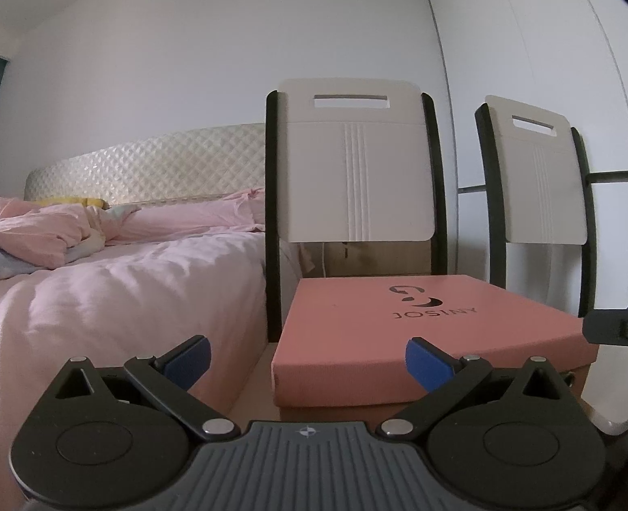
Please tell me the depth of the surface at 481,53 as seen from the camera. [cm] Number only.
94.2
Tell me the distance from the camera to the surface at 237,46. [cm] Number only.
131.6
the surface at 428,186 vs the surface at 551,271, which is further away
surface at 551,271
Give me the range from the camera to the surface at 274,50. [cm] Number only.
132.1
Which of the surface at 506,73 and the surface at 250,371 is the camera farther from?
surface at 506,73
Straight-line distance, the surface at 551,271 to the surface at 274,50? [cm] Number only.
157.2
